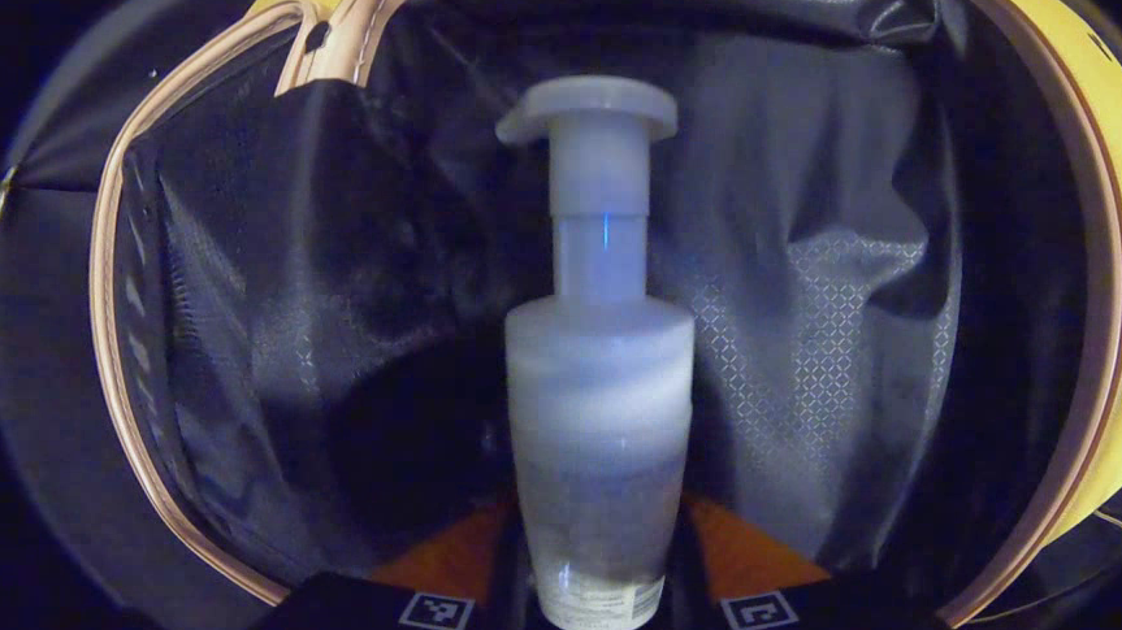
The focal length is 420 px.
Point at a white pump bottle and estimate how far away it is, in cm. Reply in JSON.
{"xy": [597, 339], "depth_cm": 7.4}
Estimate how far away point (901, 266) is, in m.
0.12
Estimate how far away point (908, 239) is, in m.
0.12
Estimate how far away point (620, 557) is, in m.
0.08
